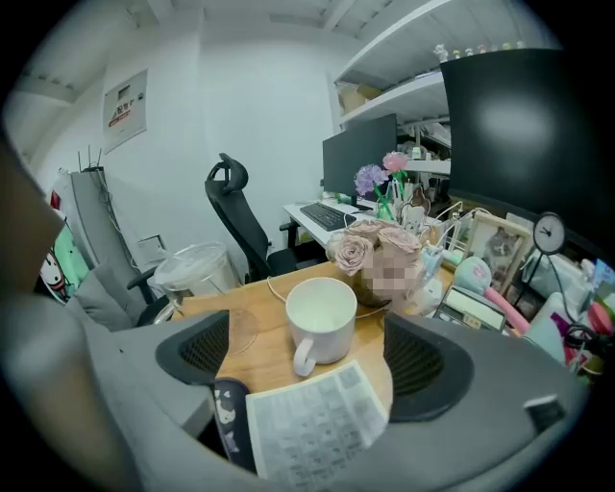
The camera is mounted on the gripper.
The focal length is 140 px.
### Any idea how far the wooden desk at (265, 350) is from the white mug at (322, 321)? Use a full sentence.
Going straight from the wooden desk at (265, 350) to the white mug at (322, 321) covers 5.1 inches.

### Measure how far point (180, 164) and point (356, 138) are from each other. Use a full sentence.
As the crow flies, point (180, 164) to point (356, 138) is 44.4 inches.

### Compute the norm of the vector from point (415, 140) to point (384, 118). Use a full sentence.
Going straight from point (415, 140) to point (384, 118) covers 40.6 inches.

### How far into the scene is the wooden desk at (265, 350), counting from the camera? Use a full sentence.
In this image, the depth of the wooden desk at (265, 350) is roughly 7.6 inches.

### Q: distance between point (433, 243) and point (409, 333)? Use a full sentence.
Point (433, 243) and point (409, 333) sit about 13.8 inches from each other.

